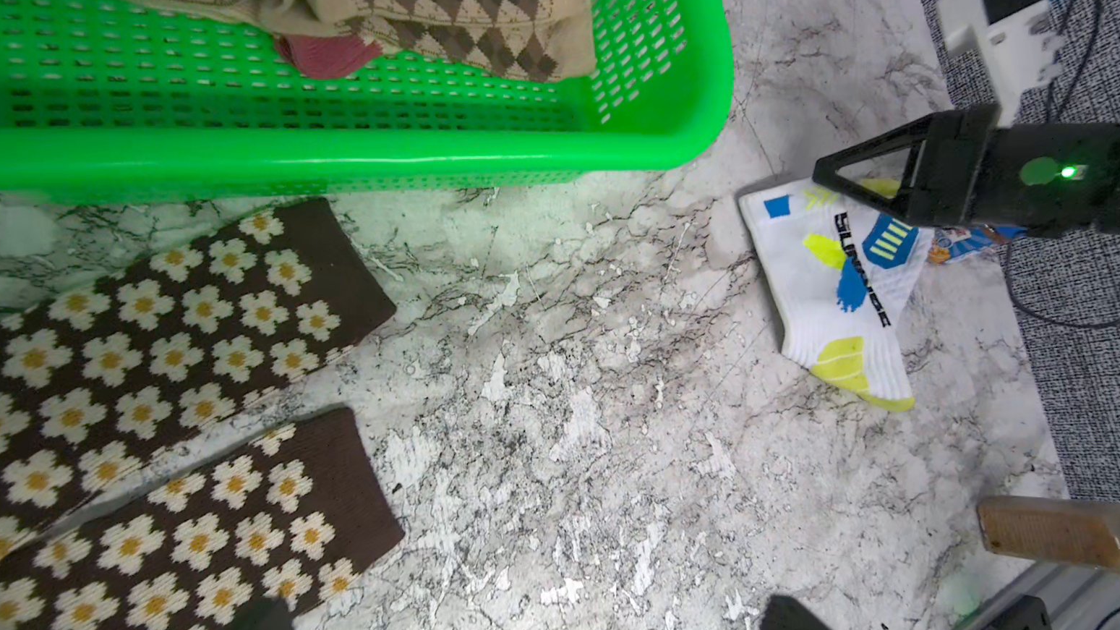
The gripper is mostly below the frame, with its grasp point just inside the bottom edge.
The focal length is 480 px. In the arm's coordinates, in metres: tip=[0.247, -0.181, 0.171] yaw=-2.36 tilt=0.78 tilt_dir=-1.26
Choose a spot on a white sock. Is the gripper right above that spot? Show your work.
White sock: pixel (818, 233)
Spot straight below the gripper: (382, 521)
Offset right in the image ≈ 0.329 m
Offset up in the image ≈ 0.194 m
Image right, in the arm's axes = (cos(yaw), sin(yaw)) = (cos(-2.36), sin(-2.36)) = (-0.710, -0.704)
Image up, in the arm's axes = (-sin(yaw), cos(yaw)) = (0.704, -0.710)
Move = offset right * image right + offset up * image up = 0.329 * (-0.710, -0.704) + 0.194 * (0.704, -0.710) = (-0.097, -0.369) m
Goal = tip + move = (0.247, -0.181) + (-0.097, -0.369) = (0.150, -0.550) m
Length of the move = sqrt((-0.097)^2 + (-0.369)^2) = 0.382 m
Lined up (within 0.02 m)? 0.382 >= 0.02, so no
